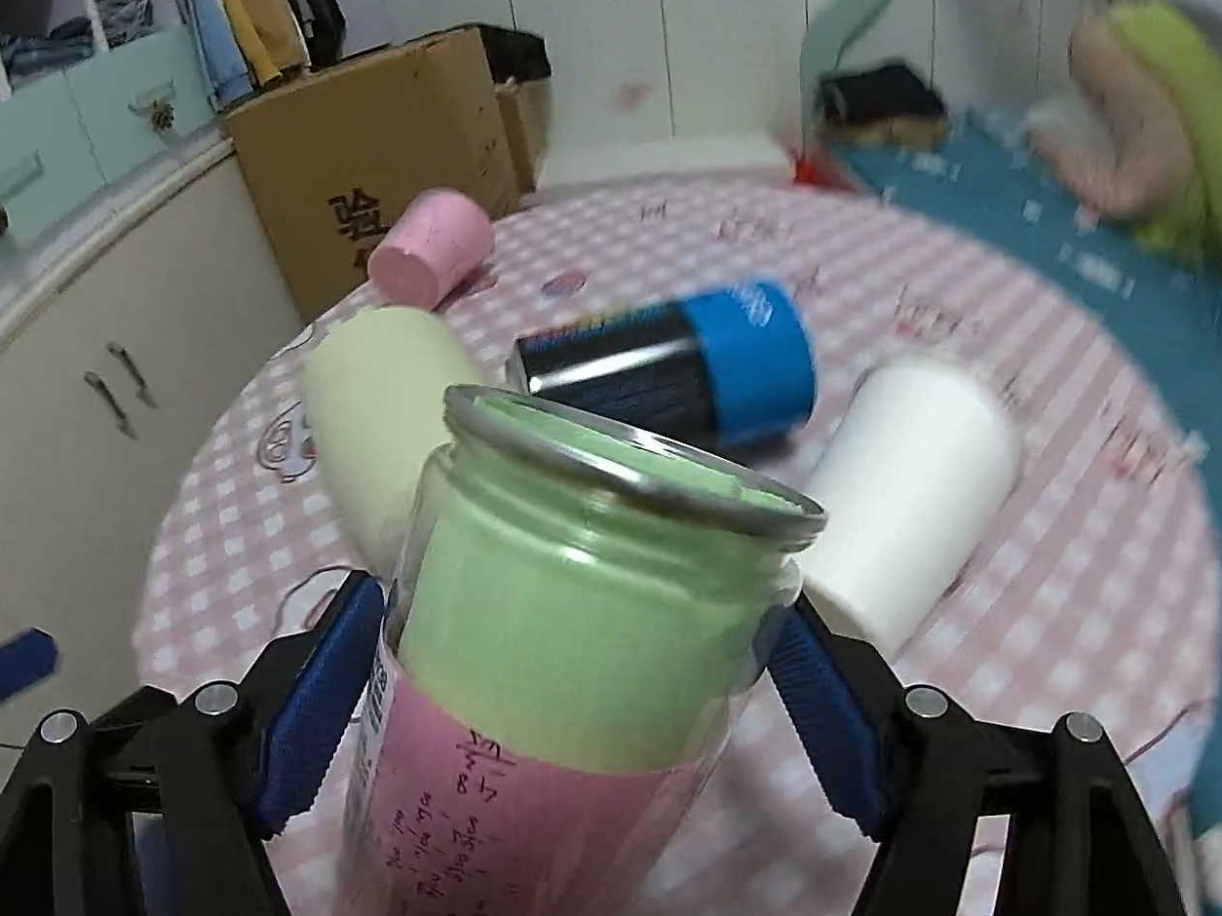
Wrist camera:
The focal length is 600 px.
Based on the photo, the length of the pink cup at (445, 237) is estimated at 3 in.
Looking at the blue-black can at (715, 368) and the white paper cup at (916, 474), the camera sits closer to the white paper cup.
The distance from the camera to the cardboard box at (336, 148) is 36 in.
Judging by eye, the pink cup at (445, 237) is 14 in from the camera.
